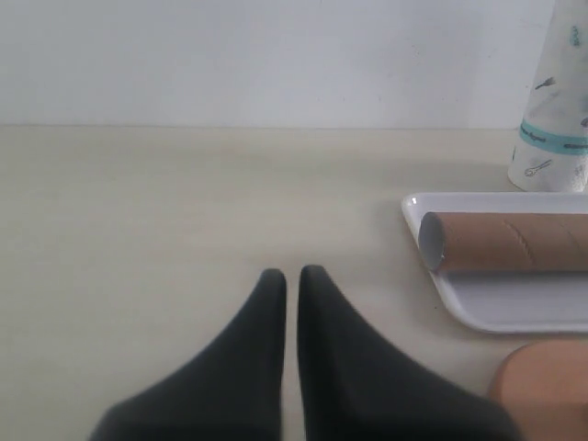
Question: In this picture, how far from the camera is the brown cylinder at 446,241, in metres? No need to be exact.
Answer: ~0.38 m

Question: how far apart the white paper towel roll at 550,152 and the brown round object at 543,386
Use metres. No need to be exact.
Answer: ~0.29 m

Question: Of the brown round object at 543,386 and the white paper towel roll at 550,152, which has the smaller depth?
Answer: the brown round object

